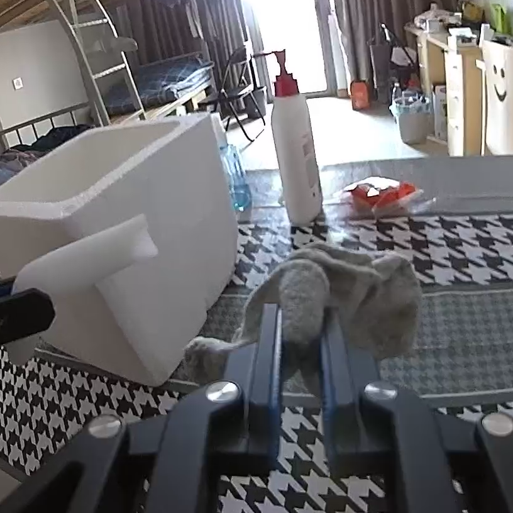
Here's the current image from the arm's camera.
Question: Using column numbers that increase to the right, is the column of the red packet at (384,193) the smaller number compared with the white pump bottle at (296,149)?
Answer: no

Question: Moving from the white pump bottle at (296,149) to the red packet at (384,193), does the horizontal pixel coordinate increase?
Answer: yes

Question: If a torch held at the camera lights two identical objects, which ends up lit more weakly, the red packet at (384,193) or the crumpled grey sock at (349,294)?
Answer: the red packet

